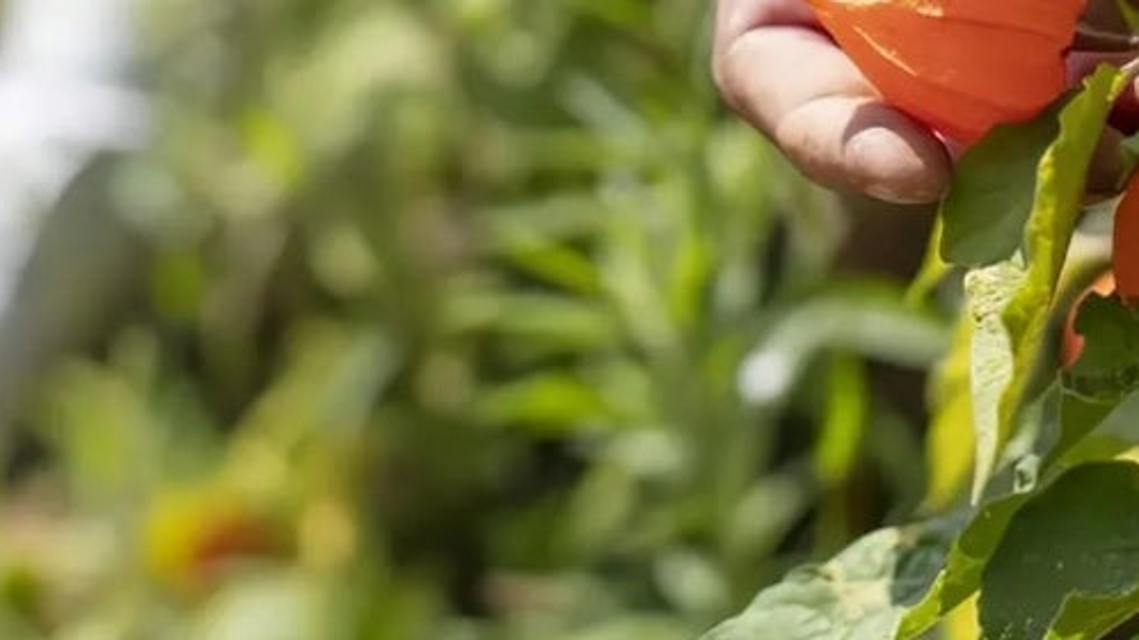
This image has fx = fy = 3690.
| distance from the orange lantern-shaped fruit at (959, 24) to the green leaf at (1030, 273) | 5cm |
| distance from the spot at (1007, 19) to the spot at (952, 8) | 1cm |
| distance from the spot at (970, 46) to the spot at (920, 69) | 1cm |
